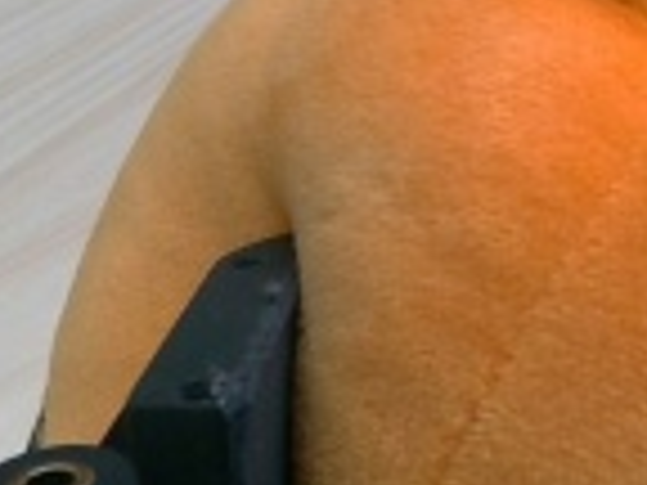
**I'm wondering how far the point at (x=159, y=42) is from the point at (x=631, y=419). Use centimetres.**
The real-world distance between the point at (x=631, y=419) and the point at (x=159, y=42) is approximately 25.3 cm.

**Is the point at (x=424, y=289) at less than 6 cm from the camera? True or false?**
false

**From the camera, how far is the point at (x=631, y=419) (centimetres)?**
The depth of the point at (x=631, y=419) is 7.4 cm.

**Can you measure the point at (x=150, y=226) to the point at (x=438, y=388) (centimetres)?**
The point at (x=438, y=388) lies at a distance from the point at (x=150, y=226) of about 4.0 cm.

